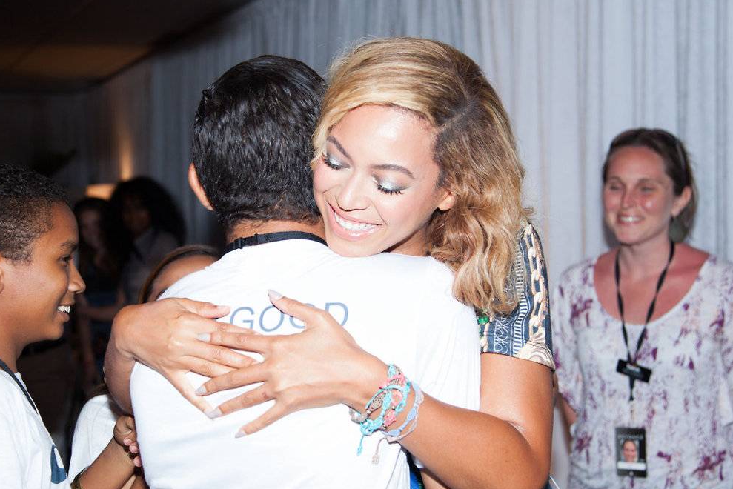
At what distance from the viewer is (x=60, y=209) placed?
5.90ft

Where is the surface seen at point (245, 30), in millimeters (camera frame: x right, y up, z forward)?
(-960, 1705, 6764)

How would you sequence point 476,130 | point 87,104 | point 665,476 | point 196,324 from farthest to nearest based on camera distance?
1. point 87,104
2. point 665,476
3. point 476,130
4. point 196,324

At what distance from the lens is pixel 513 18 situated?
3987 mm

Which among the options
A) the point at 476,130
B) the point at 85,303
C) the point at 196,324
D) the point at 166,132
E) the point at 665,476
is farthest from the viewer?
the point at 166,132

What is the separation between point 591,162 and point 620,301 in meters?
0.82

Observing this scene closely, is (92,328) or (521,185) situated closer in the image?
(521,185)

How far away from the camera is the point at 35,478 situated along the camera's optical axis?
5.01 ft

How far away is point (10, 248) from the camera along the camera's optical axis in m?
1.72

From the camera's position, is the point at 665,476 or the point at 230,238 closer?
the point at 230,238

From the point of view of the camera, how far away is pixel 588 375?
2.98m

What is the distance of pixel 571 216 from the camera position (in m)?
3.77

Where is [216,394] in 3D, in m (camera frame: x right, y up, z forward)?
(-0.23, -0.23, 1.30)

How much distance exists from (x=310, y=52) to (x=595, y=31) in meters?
2.58

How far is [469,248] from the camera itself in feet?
5.04

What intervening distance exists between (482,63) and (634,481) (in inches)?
85.0

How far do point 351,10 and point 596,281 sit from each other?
280 cm

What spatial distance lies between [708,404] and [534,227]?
143 cm

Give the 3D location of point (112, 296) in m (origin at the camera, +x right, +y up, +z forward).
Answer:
(-1.61, -0.33, 5.39)

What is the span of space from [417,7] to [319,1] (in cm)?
118

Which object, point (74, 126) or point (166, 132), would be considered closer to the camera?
point (166, 132)

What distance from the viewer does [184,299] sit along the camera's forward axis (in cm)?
134

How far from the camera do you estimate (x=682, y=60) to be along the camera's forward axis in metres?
3.24
